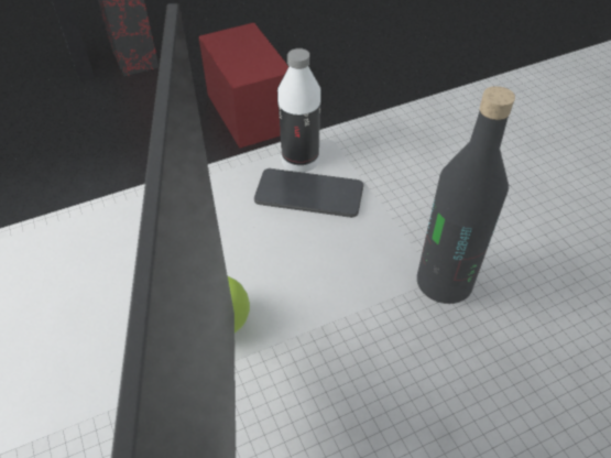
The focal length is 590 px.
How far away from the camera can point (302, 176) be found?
920mm

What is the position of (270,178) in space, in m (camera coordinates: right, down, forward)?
(-0.055, -0.078, 0.918)

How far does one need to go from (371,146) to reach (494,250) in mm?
272

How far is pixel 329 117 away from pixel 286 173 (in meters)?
1.673

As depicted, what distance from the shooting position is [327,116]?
8.368 feet

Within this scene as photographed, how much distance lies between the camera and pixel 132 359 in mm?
214

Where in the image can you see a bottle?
(299, 115)

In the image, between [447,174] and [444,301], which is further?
[444,301]

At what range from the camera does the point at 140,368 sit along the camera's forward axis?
0.212 meters

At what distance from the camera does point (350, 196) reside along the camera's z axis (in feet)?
2.924

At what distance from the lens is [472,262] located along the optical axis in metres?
0.709

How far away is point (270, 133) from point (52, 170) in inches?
34.76

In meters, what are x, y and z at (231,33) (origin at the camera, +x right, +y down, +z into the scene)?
(-0.305, -0.808, 2.440)

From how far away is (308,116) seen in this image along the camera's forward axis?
2.817 feet

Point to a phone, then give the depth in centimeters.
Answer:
(309,193), 89.6 centimeters

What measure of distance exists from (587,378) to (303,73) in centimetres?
53.4

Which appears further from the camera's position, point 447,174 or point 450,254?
point 450,254

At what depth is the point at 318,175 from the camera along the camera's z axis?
36.29 inches

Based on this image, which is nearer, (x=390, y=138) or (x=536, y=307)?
(x=536, y=307)
